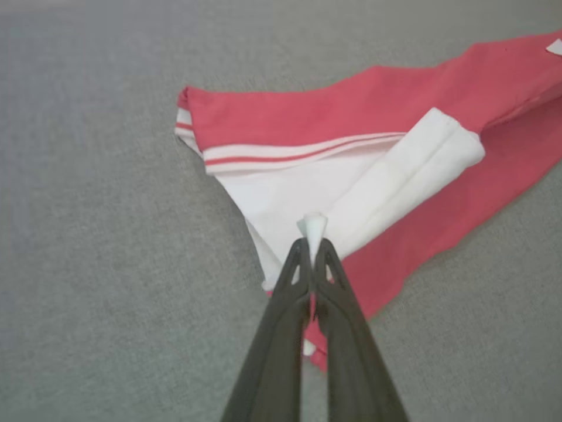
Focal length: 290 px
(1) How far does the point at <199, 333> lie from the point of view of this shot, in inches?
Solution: Approx. 6.3in.
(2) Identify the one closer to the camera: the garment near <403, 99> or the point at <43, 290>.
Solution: The point at <43, 290>.
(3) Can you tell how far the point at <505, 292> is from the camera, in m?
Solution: Approx. 0.193m.
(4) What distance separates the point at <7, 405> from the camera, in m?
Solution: Approx. 0.142m.
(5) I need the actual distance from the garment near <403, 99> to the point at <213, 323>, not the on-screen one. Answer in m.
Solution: Approx. 0.207m.
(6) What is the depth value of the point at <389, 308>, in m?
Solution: Approx. 0.178m.
